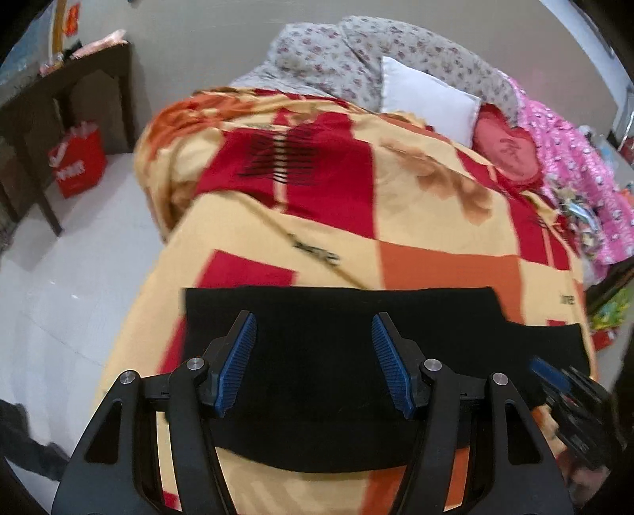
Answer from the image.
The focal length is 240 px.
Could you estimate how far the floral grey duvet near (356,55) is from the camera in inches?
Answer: approx. 25.4 inches
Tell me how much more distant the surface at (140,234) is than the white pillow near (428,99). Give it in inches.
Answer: approx. 8.6 inches
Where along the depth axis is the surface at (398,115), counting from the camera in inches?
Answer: approx. 24.2 inches
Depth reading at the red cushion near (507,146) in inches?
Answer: approx. 26.1 inches
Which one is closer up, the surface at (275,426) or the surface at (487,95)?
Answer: the surface at (275,426)
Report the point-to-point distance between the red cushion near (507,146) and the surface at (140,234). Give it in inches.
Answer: approx. 61.1 inches
